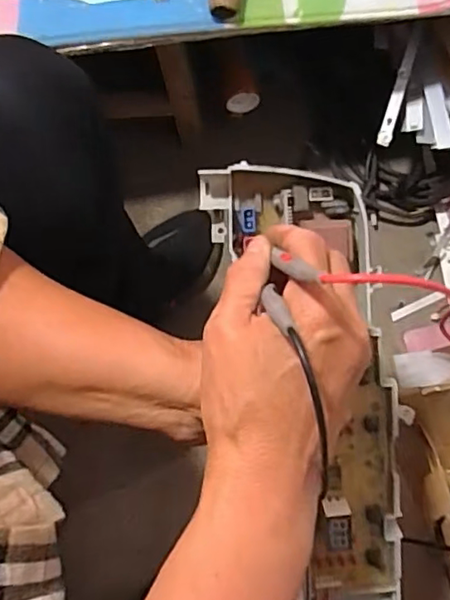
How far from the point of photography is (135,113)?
72.0 cm

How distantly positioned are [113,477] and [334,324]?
0.518 meters

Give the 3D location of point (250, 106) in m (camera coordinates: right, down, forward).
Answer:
(0.036, -0.278, 0.753)

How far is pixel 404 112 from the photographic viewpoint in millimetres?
655

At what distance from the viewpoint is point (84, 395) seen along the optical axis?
1.122ft

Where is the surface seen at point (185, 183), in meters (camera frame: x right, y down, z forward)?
(-0.058, -0.178, 0.812)

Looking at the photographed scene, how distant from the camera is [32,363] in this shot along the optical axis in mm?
330

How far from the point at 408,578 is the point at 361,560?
27.8 centimetres

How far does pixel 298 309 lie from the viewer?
0.274 m

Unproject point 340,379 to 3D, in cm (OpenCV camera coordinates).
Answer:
(5.5, 3.2, 27.6)

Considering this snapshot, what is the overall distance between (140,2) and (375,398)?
16.93 inches

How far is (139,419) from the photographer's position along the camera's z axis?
13.73 inches

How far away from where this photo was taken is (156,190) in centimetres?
81.3

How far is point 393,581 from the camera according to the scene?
41.6 cm

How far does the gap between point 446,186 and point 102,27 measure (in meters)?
0.478

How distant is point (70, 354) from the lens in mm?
331
